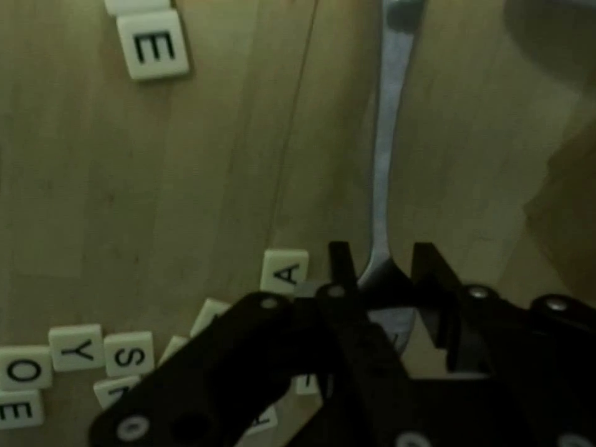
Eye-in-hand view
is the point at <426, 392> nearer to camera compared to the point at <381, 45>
Yes.

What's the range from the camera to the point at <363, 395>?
8.0 cm.

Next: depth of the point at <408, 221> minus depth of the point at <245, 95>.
3.8 cm.

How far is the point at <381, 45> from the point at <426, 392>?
10.9 cm.

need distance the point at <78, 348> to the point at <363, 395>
14.0 cm.

